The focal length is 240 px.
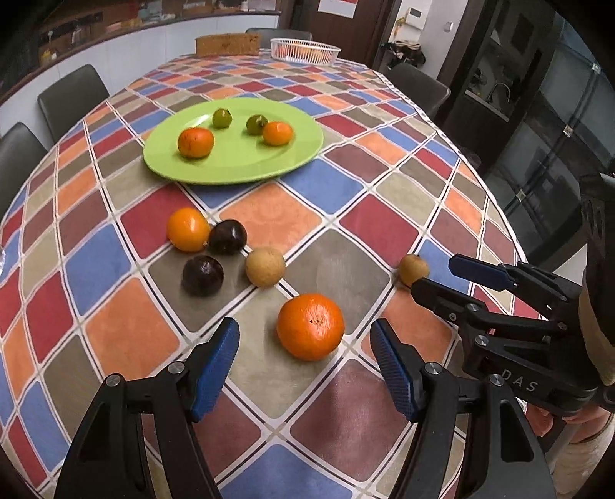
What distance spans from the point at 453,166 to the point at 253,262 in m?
0.40

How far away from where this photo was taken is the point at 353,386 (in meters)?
0.14

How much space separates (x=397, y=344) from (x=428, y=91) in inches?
29.36

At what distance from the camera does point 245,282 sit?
16.5 centimetres

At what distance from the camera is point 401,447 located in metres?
0.12

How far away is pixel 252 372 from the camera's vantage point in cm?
13.4

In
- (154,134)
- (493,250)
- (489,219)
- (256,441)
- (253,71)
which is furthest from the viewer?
(253,71)

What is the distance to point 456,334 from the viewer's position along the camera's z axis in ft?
0.56

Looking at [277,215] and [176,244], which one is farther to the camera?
[277,215]

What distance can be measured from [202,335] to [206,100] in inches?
15.74

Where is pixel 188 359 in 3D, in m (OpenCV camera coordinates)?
(-0.047, 0.040, 0.081)

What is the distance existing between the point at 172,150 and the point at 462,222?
0.37 meters

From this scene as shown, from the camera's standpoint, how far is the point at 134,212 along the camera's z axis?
18.0 centimetres

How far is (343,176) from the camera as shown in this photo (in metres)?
0.25

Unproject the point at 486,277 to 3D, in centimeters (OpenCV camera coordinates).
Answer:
(14.1, 1.3, 14.4)

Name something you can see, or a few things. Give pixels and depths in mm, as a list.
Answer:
- green plate (231, 169): 211 mm

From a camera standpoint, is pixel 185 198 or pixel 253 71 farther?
pixel 253 71

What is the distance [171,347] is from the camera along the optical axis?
0.13 meters
